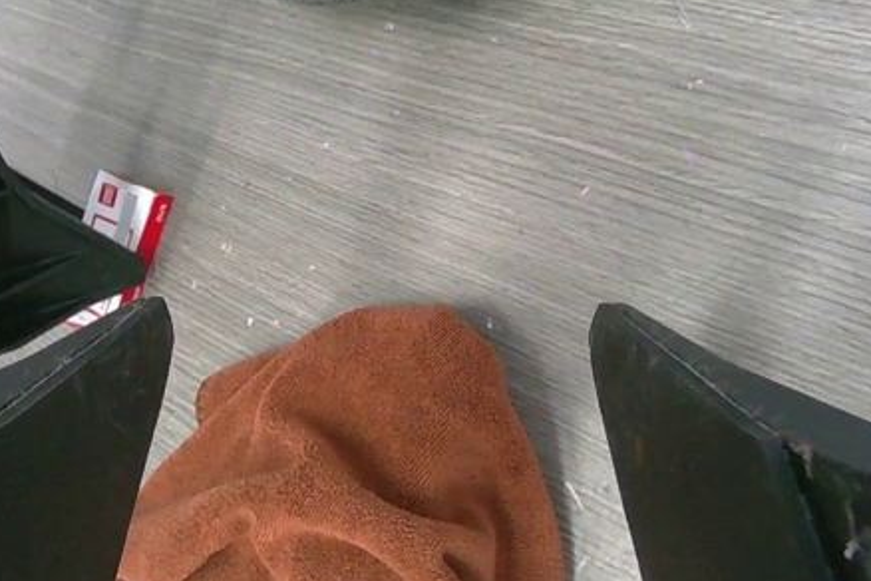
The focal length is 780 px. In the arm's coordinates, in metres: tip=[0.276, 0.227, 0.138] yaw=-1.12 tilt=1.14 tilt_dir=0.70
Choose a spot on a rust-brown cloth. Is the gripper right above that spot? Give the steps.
Rust-brown cloth: pixel (348, 534)
Spot straight below the gripper: (563, 349)
Gap right in the image ≈ -0.046 m
Gap up in the image ≈ -0.053 m
Image right, in the arm's axes = (cos(yaw), sin(yaw)) = (cos(-1.12), sin(-1.12)) = (0.436, -0.900)
Image up, in the arm's axes = (-sin(yaw), cos(yaw)) = (0.900, 0.436)
Move = gap right × image right + gap up × image up = -0.046 × (0.436, -0.900) + (-0.053) × (0.900, 0.436) = (-0.068, 0.018) m
Goal = tip + move = (0.276, 0.227) + (-0.068, 0.018) = (0.208, 0.245) m
Length of the move = √((-0.068)² + 0.018²) = 0.070 m
Lined up (within 0.02 m)? 0.070 ≥ 0.02, so no
